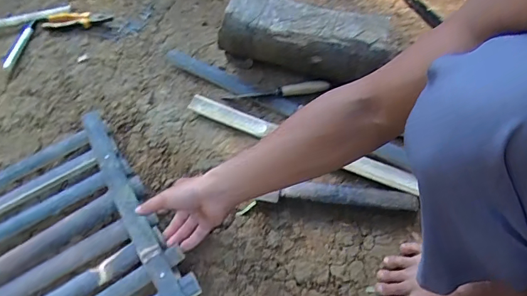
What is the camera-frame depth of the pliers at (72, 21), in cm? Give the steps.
Edge pixels: (46, 20), (112, 19)
Physical size across the line of sight ≈ 14.5 cm
Size in pixels = √((112 − 46)² + (20 − 19)²) = 66 px
Focal length ≈ 420 px
Depth = focal length × physical size ÷ size in pixels = 420 × 14.5 ÷ 66 = 92.3 cm
